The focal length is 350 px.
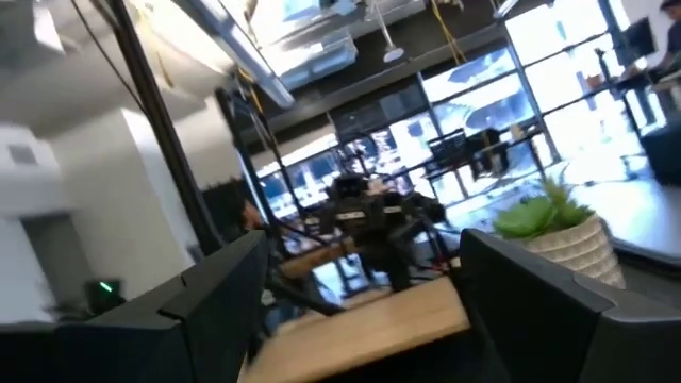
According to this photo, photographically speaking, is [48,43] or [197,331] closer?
[197,331]

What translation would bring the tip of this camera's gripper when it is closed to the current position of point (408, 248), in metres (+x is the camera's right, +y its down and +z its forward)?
(0.138, 0.105, 0.631)

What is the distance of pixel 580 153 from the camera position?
3.455 metres

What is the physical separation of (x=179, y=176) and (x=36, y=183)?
102.42 inches

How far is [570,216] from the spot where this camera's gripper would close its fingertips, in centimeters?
51.3

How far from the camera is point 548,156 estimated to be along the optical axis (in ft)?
10.876

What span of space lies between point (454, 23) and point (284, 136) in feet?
6.272

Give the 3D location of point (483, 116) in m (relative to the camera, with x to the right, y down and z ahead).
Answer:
(1.372, -0.702, 3.264)

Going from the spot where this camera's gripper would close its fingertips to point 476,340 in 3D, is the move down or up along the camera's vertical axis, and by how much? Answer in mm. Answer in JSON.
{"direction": "down", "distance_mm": 201}

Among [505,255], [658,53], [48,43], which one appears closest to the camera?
[505,255]

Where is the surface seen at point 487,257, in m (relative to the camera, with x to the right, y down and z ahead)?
(0.039, 0.018, 0.090)

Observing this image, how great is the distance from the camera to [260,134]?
87.61 inches

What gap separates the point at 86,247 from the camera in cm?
271.7

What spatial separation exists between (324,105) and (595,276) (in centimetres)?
277.3

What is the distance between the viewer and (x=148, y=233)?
2.778 m

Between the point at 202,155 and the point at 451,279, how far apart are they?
2.249 meters

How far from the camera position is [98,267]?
2729 millimetres

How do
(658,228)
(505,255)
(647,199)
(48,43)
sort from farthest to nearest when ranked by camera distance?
(647,199) → (658,228) → (48,43) → (505,255)

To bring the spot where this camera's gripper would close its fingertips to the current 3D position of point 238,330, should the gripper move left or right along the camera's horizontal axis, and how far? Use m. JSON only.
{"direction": "left", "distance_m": 0.035}

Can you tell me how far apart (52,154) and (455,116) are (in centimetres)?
342.9

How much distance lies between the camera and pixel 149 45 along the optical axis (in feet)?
6.719

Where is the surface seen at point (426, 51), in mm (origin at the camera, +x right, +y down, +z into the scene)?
(807, -1282, 3181)

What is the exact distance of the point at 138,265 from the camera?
2.769 m

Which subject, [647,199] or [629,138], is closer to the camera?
[647,199]

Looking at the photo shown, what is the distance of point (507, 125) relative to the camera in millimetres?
3287

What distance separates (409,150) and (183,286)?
10.428 feet

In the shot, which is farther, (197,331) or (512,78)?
(512,78)
